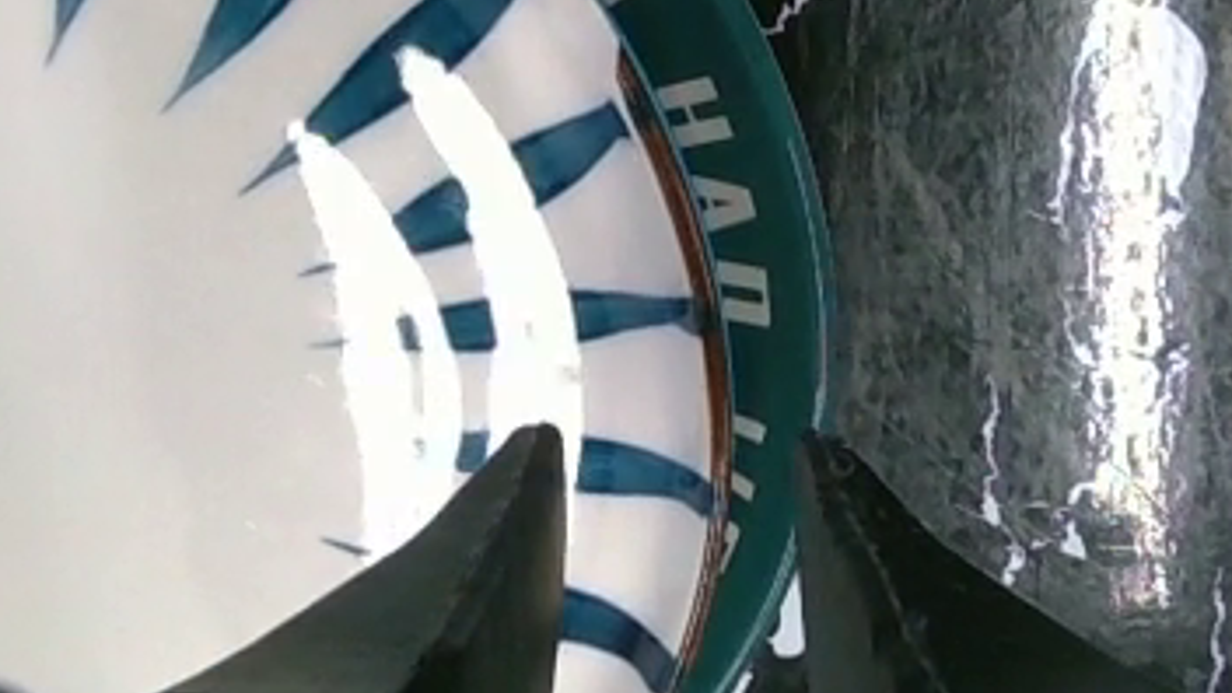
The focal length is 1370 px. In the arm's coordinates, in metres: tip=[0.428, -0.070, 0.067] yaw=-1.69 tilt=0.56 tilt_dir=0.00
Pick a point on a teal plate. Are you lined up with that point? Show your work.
Teal plate: at (768, 257)
Spot straight below the gripper: (705, 388)
Error right in the picture ~ 0.007 m
Error up in the picture ~ 0.015 m
Picture right, in the arm's axes = (cos(yaw), sin(yaw)) = (cos(-1.69), sin(-1.69)) = (-0.119, -0.993)
Picture up, in the arm's axes = (-sin(yaw), cos(yaw)) = (0.993, -0.119)
Move = error right * picture right + error up * picture up = 0.007 * (-0.119, -0.993) + 0.015 * (0.993, -0.119) = (0.014, -0.009) m
Goal = tip + move = (0.428, -0.070) + (0.014, -0.009) = (0.442, -0.079) m
Length of the move = sqrt(0.014**2 + (-0.009)**2) = 0.017 m
Lined up (within 0.02 m)? 0.017 < 0.02, so yes
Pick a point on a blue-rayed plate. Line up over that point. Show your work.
Blue-rayed plate: at (5, 204)
Spot straight below the gripper: (705, 388)
Error right in the picture ~ -0.095 m
Error up in the picture ~ 0.018 m
Picture right, in the arm's axes = (cos(yaw), sin(yaw)) = (cos(-1.69), sin(-1.69)) = (-0.119, -0.993)
Picture up, in the arm's axes = (-sin(yaw), cos(yaw)) = (0.993, -0.119)
Move = error right * picture right + error up * picture up = -0.095 * (-0.119, -0.993) + 0.018 * (0.993, -0.119) = (0.029, 0.092) m
Goal = tip + move = (0.428, -0.070) + (0.029, 0.092) = (0.457, 0.022) m
Length of the move = sqrt(0.029**2 + 0.092**2) = 0.096 m
Lined up to begin with (within 0.02 m)? 0.096 >= 0.02, so no
